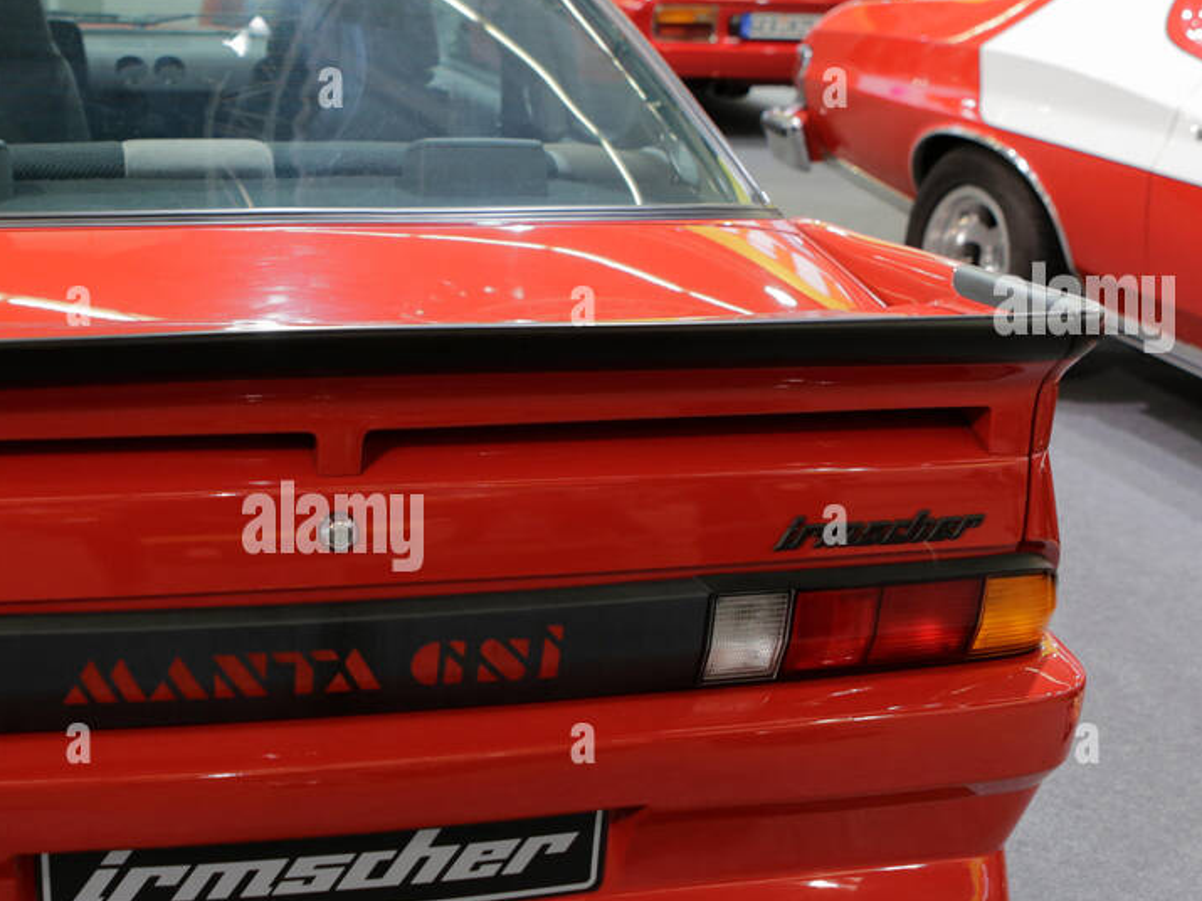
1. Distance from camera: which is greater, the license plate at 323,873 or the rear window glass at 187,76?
rear window glass
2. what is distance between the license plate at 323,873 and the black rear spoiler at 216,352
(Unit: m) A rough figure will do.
0.5
